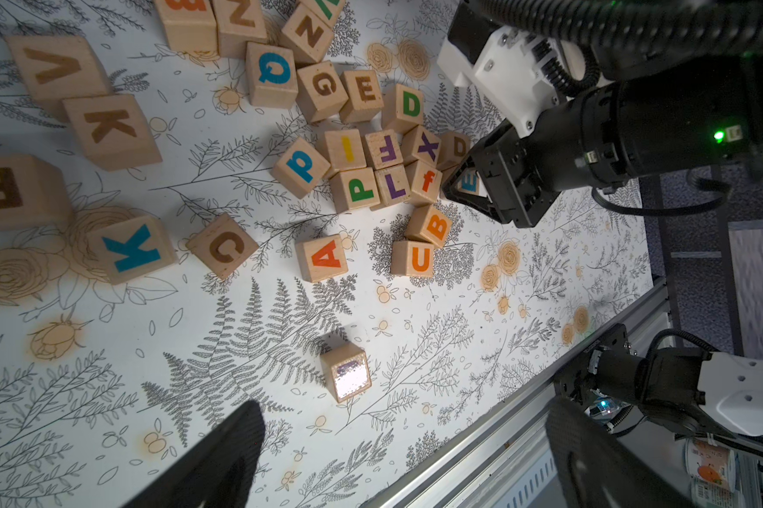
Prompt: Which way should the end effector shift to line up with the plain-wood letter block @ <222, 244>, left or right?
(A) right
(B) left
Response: (B) left

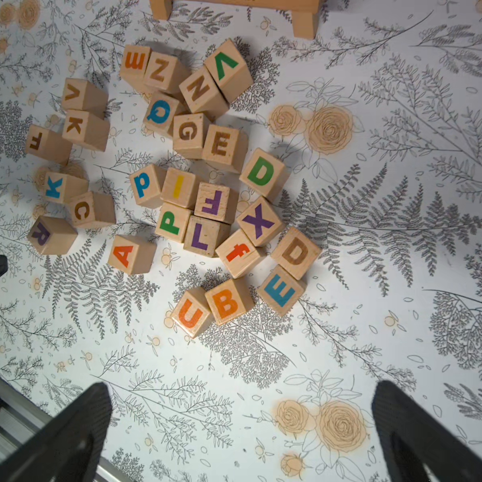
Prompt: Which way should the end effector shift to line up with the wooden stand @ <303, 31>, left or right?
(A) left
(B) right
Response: (B) right

